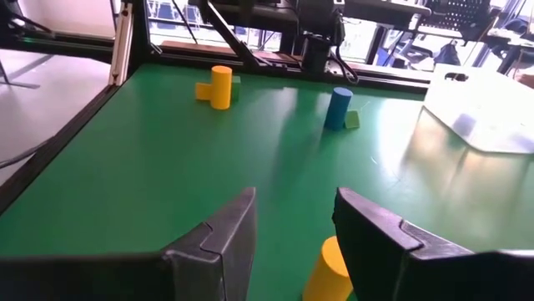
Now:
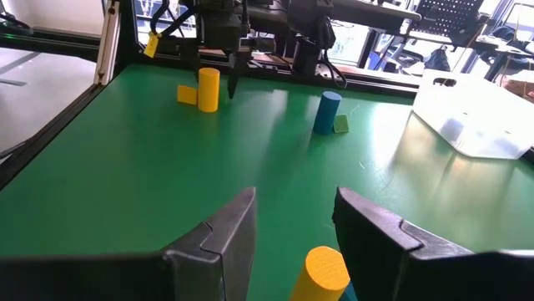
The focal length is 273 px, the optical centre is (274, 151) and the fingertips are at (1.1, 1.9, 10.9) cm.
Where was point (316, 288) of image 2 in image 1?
[334, 276]
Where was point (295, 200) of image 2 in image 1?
[307, 195]
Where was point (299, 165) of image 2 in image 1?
[311, 161]
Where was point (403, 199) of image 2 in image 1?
[416, 194]
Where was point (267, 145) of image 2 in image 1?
[278, 141]
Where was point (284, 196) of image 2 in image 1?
[296, 192]
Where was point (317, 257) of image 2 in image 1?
[334, 246]
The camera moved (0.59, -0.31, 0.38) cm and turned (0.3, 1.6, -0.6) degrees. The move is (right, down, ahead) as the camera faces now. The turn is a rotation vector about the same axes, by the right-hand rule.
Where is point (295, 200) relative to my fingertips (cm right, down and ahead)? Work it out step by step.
Match in image 1: (307, 195)
Lens distortion: small
With the camera's turn undone = (307, 195) rotated by (-0.3, -1.6, 0.6) degrees = (299, 197)
Parallax in x = 299 - 295 = 4 px, too small to triangulate
Depth by eye ≈ 29.9 cm
Right of the camera = (x - centre x) × depth / focal length = (295 - 274) × 29.9 / 273 = 2.3 cm
Down from the camera = (y - centre y) × depth / focal length = (200 - 151) × 29.9 / 273 = 5.4 cm
From the fingertips = (right, down, depth) - fingertips = (2.3, 5.4, 29.9) - (1.1, 1.9, 10.9) = (1.2, 3.5, 19.0) cm
Between the fingers? no
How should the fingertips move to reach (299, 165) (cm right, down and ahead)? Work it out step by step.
Match in image 1: (311, 161)
Lens distortion: small
With the camera's turn undone = (311, 161) rotated by (-0.3, -1.6, 0.6) degrees = (303, 163)
Parallax in x = 303 - 299 = 4 px, too small to triangulate
Depth by eye ≈ 35.0 cm
Right of the camera = (x - centre x) × depth / focal length = (299 - 274) × 35.0 / 273 = 3.2 cm
Down from the camera = (y - centre y) × depth / focal length = (165 - 151) × 35.0 / 273 = 1.8 cm
From the fingertips = (right, down, depth) - fingertips = (3.2, 1.8, 35.0) - (1.1, 1.9, 10.9) = (2.1, -0.1, 24.1) cm
Between the fingers? no
